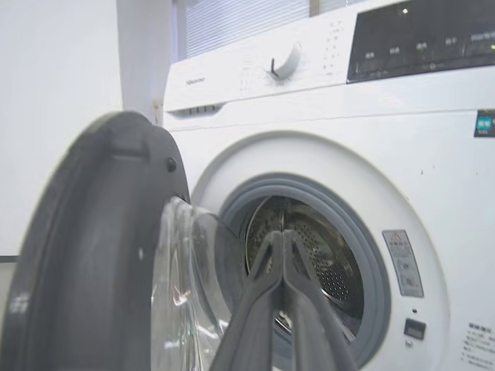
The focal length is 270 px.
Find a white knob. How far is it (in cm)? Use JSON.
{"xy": [285, 58], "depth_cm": 31.8}
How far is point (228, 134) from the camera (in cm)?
40.1
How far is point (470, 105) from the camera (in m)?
0.222
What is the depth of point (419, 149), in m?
0.250
